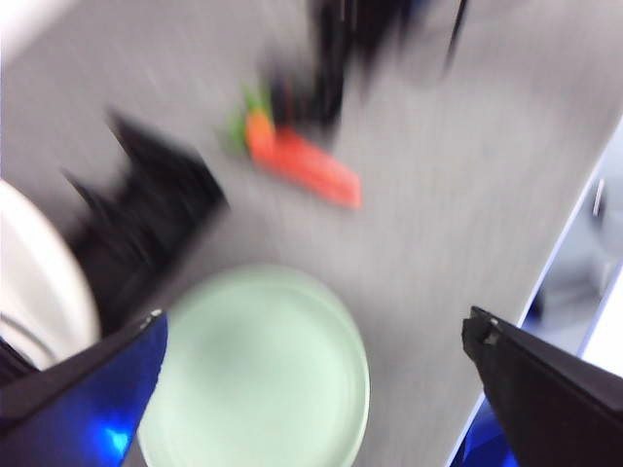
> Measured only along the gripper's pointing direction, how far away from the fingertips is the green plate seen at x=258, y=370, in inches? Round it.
8 in ahead.
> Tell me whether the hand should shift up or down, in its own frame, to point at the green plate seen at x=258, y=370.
Go down.
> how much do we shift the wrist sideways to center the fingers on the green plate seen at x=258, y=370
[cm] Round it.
My estimate is 5 cm to the left.
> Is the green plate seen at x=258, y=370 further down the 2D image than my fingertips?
Yes.
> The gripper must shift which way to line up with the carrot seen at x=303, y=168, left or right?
Should be left.
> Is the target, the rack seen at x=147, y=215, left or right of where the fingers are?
Hmm, left.
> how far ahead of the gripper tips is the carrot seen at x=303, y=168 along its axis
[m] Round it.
0.34 m forward.
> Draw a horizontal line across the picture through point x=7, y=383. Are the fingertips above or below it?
The fingertips appear above point x=7, y=383 in the picture.
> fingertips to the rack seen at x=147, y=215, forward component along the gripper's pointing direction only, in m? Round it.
0.32 m along the approach axis.
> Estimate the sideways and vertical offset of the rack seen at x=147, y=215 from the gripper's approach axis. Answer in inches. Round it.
It's 7 in to the left and 3 in down.
